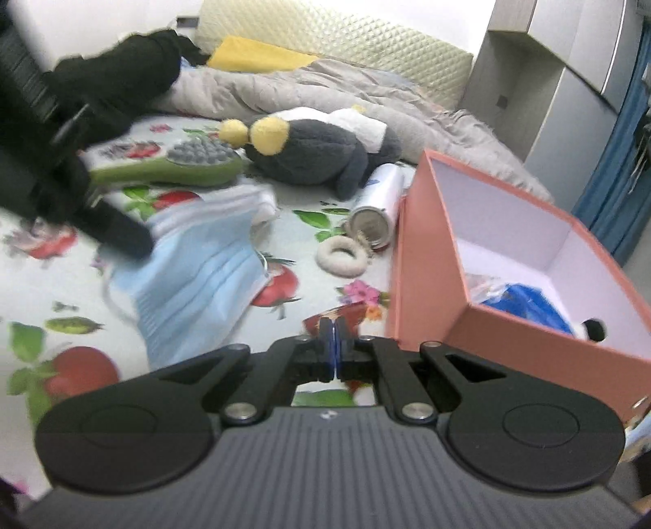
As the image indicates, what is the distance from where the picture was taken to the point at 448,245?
0.183 m

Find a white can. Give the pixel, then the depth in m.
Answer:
[379,204], 0.358 m

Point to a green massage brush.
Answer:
(175, 171)

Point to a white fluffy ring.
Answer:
(344, 256)

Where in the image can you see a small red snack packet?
(337, 313)

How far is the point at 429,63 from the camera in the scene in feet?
5.337

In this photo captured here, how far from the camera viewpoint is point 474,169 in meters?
0.406

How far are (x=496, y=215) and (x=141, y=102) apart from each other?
2.430 ft

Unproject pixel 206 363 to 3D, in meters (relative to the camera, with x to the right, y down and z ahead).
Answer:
(-0.036, 0.032, 0.078)

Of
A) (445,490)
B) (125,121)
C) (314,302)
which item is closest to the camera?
(445,490)

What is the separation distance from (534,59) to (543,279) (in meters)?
2.021

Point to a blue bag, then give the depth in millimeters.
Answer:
(529, 305), 229 millimeters

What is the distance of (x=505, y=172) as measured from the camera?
2.437ft

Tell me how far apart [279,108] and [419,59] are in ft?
4.977

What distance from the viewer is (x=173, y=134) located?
51.5 centimetres

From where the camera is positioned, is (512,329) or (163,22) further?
(163,22)

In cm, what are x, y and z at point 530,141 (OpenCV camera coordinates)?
(132.2, -72.4, 158.0)

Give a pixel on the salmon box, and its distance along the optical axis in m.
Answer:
[431,261], 0.206 m

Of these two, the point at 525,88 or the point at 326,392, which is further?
the point at 525,88

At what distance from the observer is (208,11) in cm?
138.6

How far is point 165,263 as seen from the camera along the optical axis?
0.144m

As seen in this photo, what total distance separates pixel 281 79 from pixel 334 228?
886 mm

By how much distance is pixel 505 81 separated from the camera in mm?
1680
